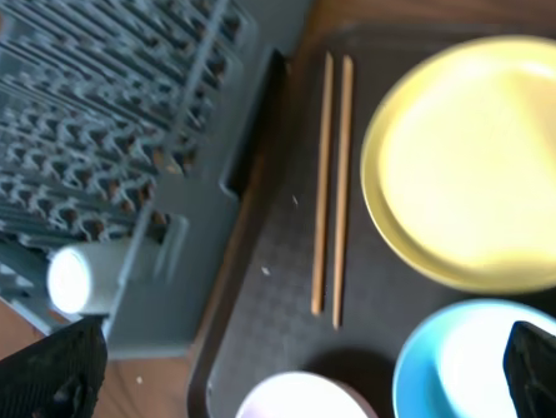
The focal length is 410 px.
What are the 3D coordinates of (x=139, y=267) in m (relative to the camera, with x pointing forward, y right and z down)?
(0.332, -0.111, 0.047)

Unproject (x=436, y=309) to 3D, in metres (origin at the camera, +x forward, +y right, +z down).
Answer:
(0.293, 0.117, 0.074)

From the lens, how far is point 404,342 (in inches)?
11.81

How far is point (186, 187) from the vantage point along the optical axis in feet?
1.153

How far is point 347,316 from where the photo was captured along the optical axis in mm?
326

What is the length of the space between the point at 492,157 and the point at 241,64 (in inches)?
8.91

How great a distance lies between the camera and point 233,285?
387 millimetres

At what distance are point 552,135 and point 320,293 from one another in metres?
0.211

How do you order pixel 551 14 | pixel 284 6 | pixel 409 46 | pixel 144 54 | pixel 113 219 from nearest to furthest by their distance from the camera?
pixel 551 14
pixel 409 46
pixel 284 6
pixel 113 219
pixel 144 54

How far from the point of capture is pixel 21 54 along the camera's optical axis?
63.7 centimetres

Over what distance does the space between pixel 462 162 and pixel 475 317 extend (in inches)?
4.56

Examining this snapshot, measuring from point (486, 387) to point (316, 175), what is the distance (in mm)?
210

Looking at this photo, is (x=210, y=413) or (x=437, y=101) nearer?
(x=437, y=101)

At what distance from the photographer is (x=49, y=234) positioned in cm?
49.2

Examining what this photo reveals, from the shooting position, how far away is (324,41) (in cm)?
39.4

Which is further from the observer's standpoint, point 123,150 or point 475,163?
point 123,150

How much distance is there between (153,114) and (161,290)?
21.5cm

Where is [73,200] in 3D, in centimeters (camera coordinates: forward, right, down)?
(50.9, -25.0, -1.0)

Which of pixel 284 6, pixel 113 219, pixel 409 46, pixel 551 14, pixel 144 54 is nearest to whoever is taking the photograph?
pixel 551 14

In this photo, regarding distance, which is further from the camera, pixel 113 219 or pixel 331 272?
pixel 113 219

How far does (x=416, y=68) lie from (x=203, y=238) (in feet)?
0.790

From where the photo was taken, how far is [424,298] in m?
0.299

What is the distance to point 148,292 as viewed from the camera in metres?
0.344
